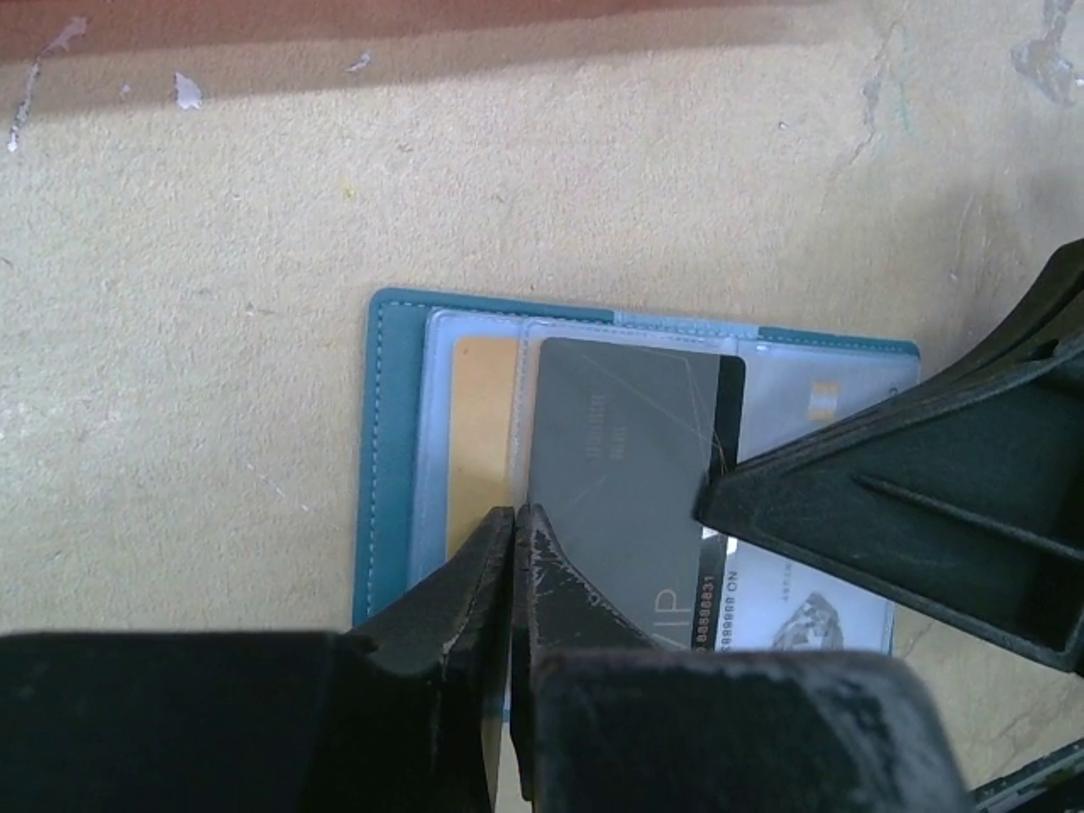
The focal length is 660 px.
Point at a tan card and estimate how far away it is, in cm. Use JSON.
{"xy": [483, 359], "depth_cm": 15.6}
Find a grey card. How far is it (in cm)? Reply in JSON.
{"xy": [634, 424], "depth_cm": 16.6}
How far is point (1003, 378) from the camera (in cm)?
14.2
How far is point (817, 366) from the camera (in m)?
0.19
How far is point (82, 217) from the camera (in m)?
0.13
